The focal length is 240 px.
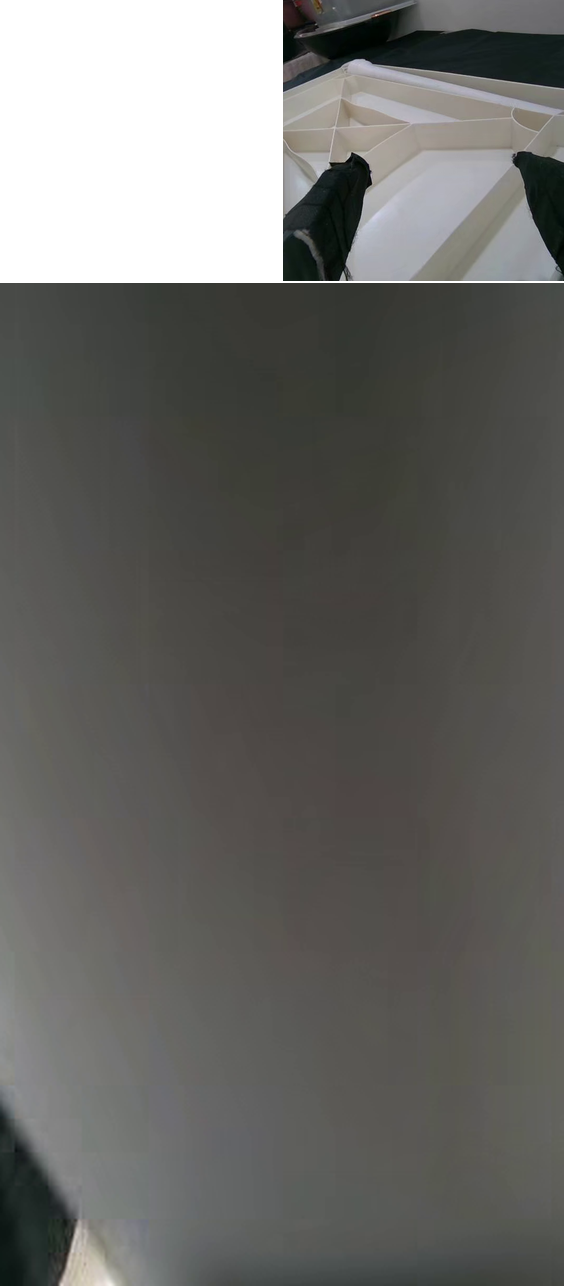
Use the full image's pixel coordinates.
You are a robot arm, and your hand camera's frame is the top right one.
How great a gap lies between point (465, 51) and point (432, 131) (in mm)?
382

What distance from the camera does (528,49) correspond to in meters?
0.464

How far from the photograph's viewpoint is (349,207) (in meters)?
0.079

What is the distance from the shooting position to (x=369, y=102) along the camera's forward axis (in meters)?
0.382

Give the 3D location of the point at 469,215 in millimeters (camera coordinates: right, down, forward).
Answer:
(26, 43, 135)

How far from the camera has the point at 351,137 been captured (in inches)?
9.59

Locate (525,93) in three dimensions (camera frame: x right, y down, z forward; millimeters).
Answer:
(104, -48, 242)

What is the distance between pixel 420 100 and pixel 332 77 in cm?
23.2

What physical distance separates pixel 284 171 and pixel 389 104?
161 millimetres

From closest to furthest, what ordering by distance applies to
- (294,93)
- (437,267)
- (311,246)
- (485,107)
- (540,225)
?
(311,246)
(540,225)
(437,267)
(485,107)
(294,93)

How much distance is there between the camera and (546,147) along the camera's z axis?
17.4cm

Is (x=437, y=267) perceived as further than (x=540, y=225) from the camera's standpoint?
Yes

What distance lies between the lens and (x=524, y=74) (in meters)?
0.370

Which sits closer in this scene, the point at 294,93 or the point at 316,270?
the point at 316,270

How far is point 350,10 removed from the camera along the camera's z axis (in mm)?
704

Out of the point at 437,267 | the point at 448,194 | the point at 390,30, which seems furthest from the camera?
the point at 390,30

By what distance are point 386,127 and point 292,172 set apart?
11.6 cm

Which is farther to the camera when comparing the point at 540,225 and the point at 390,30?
the point at 390,30

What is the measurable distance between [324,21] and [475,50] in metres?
0.554

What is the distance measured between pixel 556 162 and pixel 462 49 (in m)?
0.529

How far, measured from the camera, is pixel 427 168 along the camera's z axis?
0.214 meters

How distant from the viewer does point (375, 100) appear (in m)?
0.382

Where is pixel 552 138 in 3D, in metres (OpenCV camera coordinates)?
(0.097, -0.001, 0.178)
